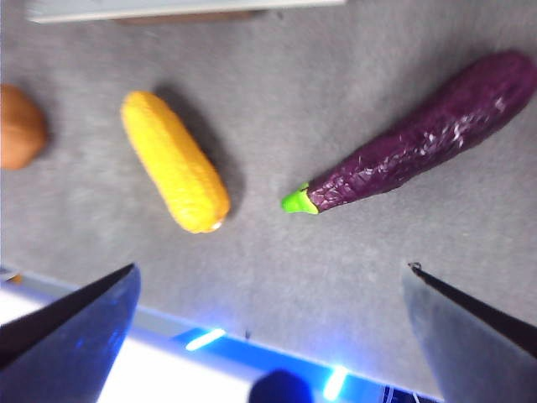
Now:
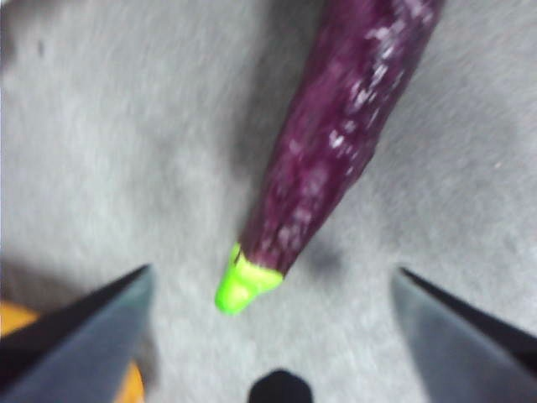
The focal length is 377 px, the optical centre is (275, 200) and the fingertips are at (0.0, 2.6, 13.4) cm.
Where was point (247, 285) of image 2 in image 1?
[300, 203]
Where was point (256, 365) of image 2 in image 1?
[281, 242]
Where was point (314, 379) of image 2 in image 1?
[302, 267]
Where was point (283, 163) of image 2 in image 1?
[350, 163]
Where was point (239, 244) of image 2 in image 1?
[308, 184]
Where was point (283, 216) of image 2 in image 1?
[337, 184]
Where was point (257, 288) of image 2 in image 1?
[303, 208]
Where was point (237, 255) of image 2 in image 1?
[304, 188]
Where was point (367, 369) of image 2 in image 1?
[329, 281]
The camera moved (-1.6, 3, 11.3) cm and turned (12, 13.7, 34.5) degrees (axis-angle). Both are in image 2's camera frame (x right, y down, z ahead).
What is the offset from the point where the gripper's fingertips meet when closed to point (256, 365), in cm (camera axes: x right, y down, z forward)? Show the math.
In image 1: (281, 242)
Lens distortion: small
Corrected for the turn = (281, 242) rotated by (-12, -13.7, -34.5) degrees = (242, 338)
Disparity in y = 338 - 365 = -27 px
Pixels from centre = 338 - 200 = 138 px
Depth = (focal length * move down - pixels from centre * move ahead) / disparity = (377 * 3 - 138 * 11.3) / (-27) = (1131 - 1559.4) / (-27) = -428.4 / (-27) = 15.9 cm
Right of the camera = (x - centre x) * depth / focal length = (256 - 275) * 15.9 / 377 = -0.8 cm
Down from the camera = (y - centre y) * depth / focal length = (365 - 200) * 15.9 / 377 = 7.0 cm
Offset = (right, down, depth) - fingertips = (-0.8, 7.0, 15.9) - (0.0, 2.6, 13.4) = (-0.8, 4.4, 2.5) cm
Would the fingertips close on that exact spot? no
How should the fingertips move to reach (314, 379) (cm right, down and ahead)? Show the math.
In image 1: (302, 267)
Lens distortion: small
Corrected for the turn = (302, 267) rotated by (-12, -13.7, -34.5) degrees = (275, 346)
Disparity in x = 275 - 314 = -39 px
Pixels from centre = 275 - 275 = 0 px
Depth = (focal length * move right - pixels from centre * move ahead) / disparity = (377 * (-1.6) - 0 * 11.3) / (-39) = (-603.2 - 0) / (-39) = -603.2 / (-39) = 15.5 cm
Right of the camera = (x - centre x) * depth / focal length = (314 - 275) * 15.5 / 377 = 1.6 cm
Down from the camera = (y - centre y) * depth / focal length = (379 - 200) * 15.5 / 377 = 7.4 cm
Offset = (right, down, depth) - fingertips = (1.6, 7.4, 15.5) - (0.0, 2.6, 13.4) = (1.6, 4.8, 2.1) cm
Would the fingertips close on that exact spot? no
